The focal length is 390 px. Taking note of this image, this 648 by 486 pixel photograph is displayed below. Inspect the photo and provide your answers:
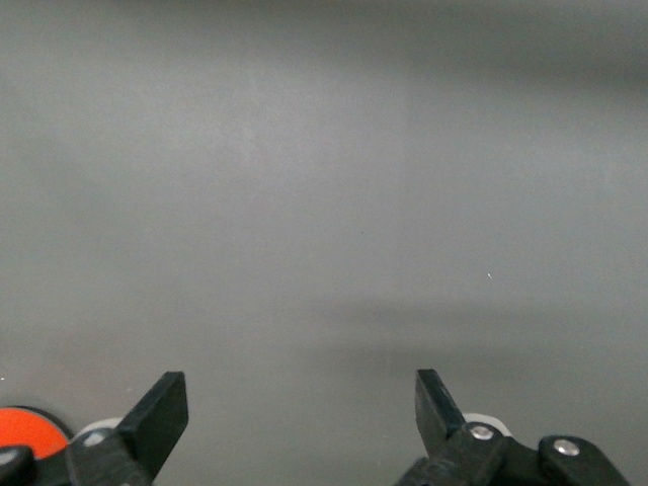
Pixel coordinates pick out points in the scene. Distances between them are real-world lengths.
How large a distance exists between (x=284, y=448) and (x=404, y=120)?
0.506 meters

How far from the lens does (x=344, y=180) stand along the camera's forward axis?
0.542 meters

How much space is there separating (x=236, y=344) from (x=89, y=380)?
226 mm

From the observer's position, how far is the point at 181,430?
148mm

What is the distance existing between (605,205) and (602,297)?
0.132m

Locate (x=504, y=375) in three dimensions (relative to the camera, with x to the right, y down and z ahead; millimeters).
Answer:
(262, 188, 574)

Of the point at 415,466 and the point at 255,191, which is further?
the point at 255,191

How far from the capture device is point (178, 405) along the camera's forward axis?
0.147 m

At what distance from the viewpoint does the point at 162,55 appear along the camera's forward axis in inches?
20.57

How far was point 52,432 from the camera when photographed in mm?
556

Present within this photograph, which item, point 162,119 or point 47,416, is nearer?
point 162,119

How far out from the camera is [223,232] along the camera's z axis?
0.550 m

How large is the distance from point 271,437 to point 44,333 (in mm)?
367

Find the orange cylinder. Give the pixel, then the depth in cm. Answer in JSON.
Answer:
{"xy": [30, 425], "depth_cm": 55.4}

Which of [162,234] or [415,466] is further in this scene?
[162,234]

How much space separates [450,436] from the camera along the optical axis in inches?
4.42

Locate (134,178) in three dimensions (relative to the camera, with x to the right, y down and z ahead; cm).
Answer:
(-26.8, -9.5, 54.1)

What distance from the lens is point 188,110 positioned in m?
0.531
